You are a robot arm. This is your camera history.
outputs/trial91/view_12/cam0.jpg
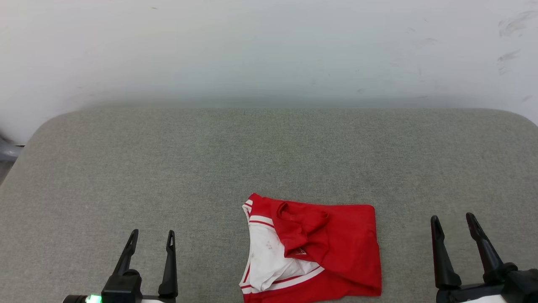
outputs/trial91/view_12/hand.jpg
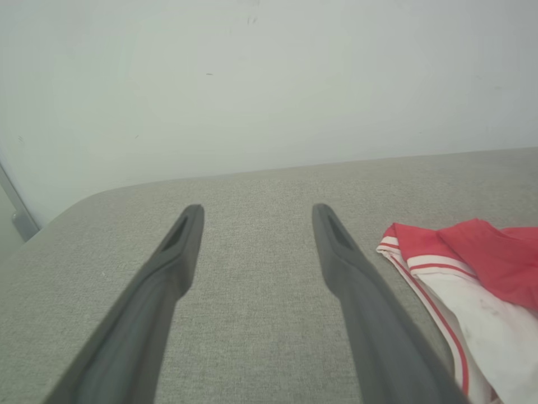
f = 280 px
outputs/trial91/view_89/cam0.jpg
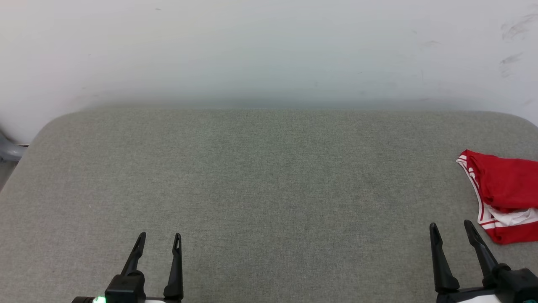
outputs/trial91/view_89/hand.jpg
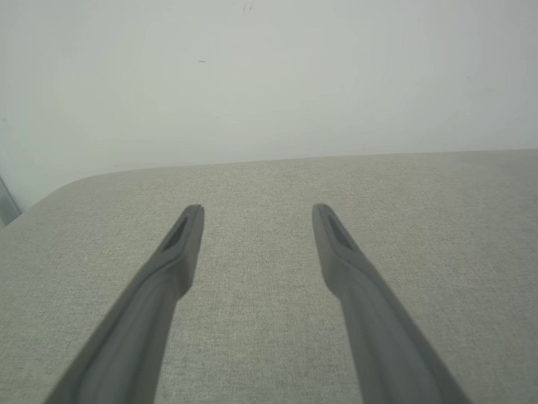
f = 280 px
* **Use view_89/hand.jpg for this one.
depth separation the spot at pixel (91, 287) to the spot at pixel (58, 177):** 48 cm
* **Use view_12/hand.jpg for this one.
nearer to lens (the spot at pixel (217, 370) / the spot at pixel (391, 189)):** the spot at pixel (217, 370)
